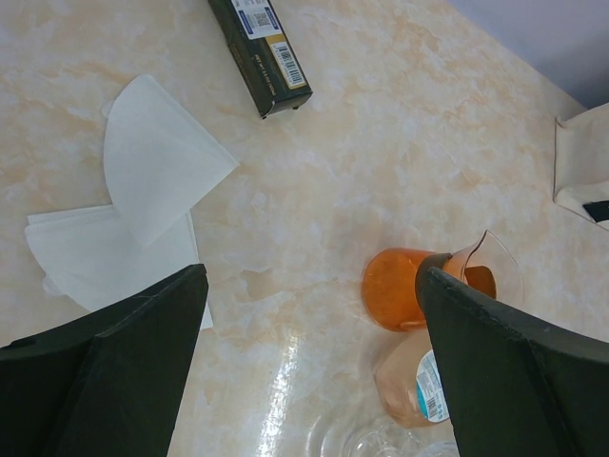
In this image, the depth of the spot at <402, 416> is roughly 35.2 centimetres.
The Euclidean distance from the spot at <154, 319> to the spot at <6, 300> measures 24.0 centimetres.
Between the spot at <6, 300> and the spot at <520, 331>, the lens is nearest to the spot at <520, 331>.
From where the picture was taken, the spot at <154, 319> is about 10.2 centimetres away.
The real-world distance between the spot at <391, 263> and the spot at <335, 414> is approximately 15.7 centimetres.
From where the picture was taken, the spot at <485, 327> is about 9.2 centimetres away.
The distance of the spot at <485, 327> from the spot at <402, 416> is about 30.5 centimetres.
